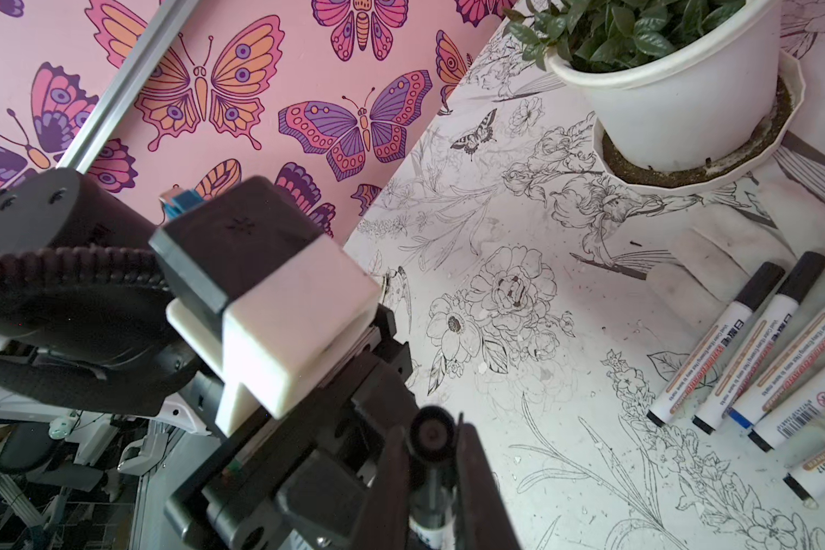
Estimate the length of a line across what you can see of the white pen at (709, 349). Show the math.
Real size ≈ 13.7 cm
Edges: (653, 422), (776, 264)
Apparent size = sqrt((776 - 653)^2 + (422 - 264)^2) = 200 px
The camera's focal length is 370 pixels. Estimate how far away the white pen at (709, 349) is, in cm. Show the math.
Distance from the camera = focal length * real size / apparent size = 370 * 13.7 / 200 = 25.3 cm
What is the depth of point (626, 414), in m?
0.30
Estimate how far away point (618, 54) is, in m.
0.27
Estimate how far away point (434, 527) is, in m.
0.09
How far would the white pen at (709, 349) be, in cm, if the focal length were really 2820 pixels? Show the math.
Distance from the camera = focal length * real size / apparent size = 2820 * 13.7 / 200 = 193.2 cm
